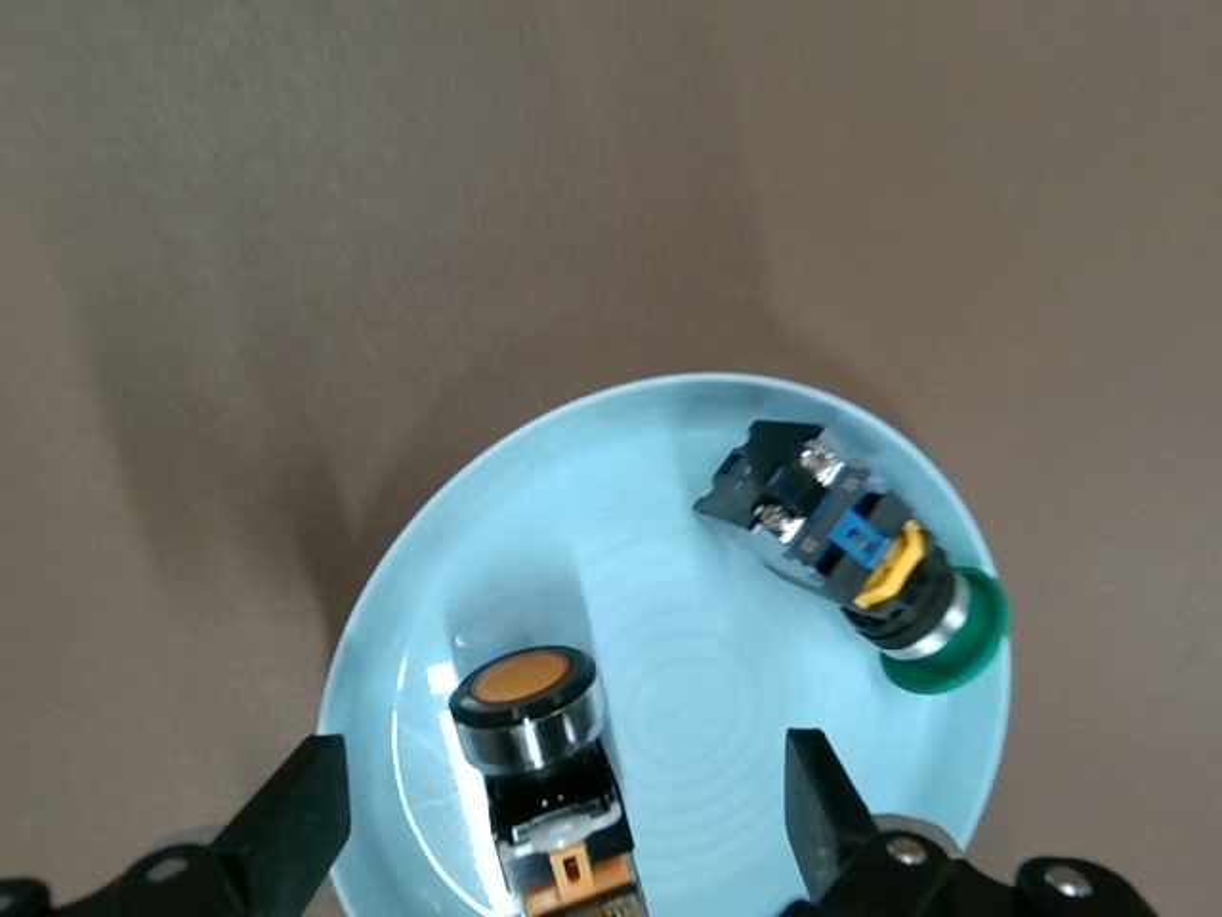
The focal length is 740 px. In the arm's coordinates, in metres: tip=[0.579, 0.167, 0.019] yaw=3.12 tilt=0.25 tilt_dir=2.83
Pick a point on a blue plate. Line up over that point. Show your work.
Blue plate: at (652, 556)
Where the gripper would land: (570, 746)
Offset right in the picture: about 0.028 m
Offset up in the picture: about 0.033 m
Picture right, in the arm's axes = (cos(yaw), sin(yaw)) = (cos(3.12), sin(3.12)) = (-1.000, 0.022)
Picture up, in the arm's axes = (-sin(yaw), cos(yaw)) = (-0.022, -1.000)
Move = offset right * picture right + offset up * picture up = 0.028 * (-1.000, 0.022) + 0.033 * (-0.022, -1.000) = (-0.029, -0.032) m
Target = tip + move = (0.579, 0.167) + (-0.029, -0.032) = (0.550, 0.135) m
Distance to move = sqrt((-0.029)^2 + (-0.032)^2) = 0.043 m
Lined up before the move (within 0.02 m)? 0.043 >= 0.02, so no
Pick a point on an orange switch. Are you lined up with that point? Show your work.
Orange switch: at (543, 747)
Where the gripper would land: (570, 746)
Offset right in the picture: about -0.006 m
Offset up in the picture: about 0.003 m
Picture right, in the arm's axes = (cos(yaw), sin(yaw)) = (cos(3.12), sin(3.12)) = (-1.000, 0.022)
Picture up, in the arm's axes = (-sin(yaw), cos(yaw)) = (-0.022, -1.000)
Move = offset right * picture right + offset up * picture up = -0.006 * (-1.000, 0.022) + 0.003 * (-0.022, -1.000) = (0.006, -0.003) m
Target = tip + move = (0.579, 0.167) + (0.006, -0.003) = (0.585, 0.164) m
Distance to move = sqrt(0.006^2 + (-0.003)^2) = 0.007 m
Lined up (within 0.02 m)? 0.007 < 0.02, so yes
